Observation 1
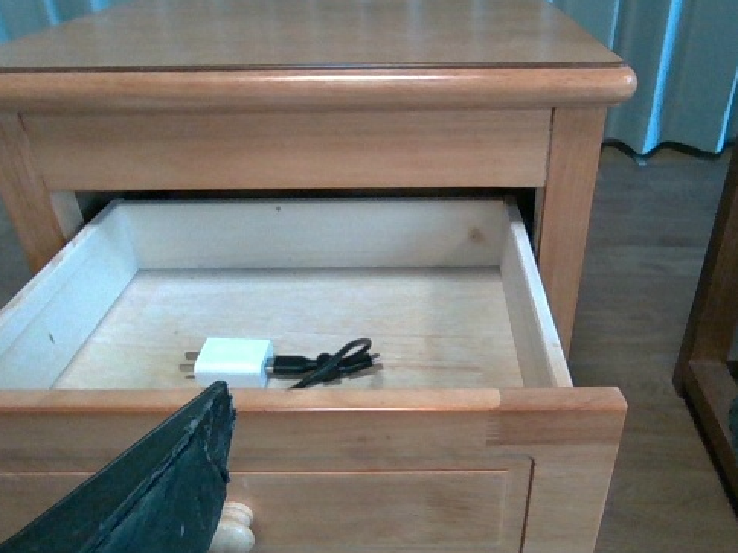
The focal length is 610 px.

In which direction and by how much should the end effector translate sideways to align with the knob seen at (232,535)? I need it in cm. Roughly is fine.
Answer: My estimate is 10 centimeters to the left.
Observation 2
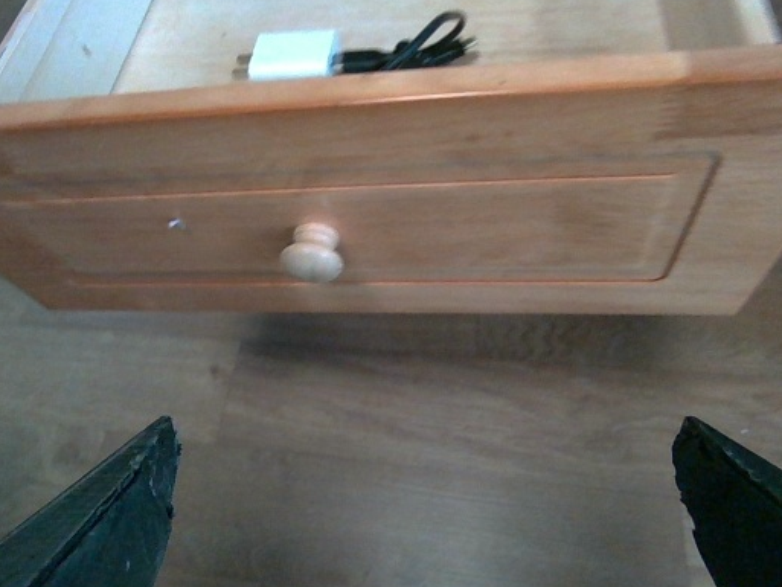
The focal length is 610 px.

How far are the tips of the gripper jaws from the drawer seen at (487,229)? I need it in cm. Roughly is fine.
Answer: 15 centimeters from the fingertips.
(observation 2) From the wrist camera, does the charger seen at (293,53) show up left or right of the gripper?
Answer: Left, as far as I can tell.
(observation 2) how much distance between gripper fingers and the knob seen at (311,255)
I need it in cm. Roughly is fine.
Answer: About 15 centimeters.
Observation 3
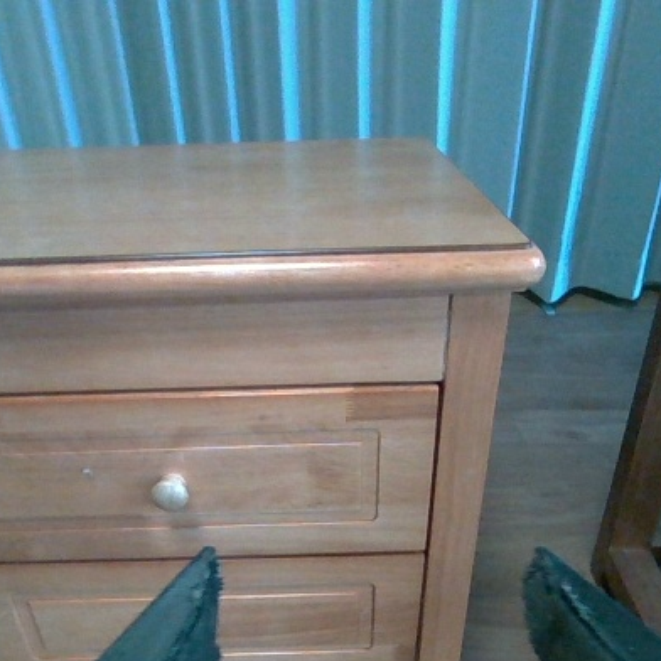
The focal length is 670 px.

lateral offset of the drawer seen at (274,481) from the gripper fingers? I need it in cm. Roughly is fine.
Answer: Close to 3 centimeters to the left.
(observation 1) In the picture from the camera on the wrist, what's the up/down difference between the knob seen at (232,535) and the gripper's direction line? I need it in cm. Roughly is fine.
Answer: Move 18 centimeters down.
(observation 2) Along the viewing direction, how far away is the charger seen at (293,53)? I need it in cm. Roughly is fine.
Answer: About 35 centimeters from the camera.
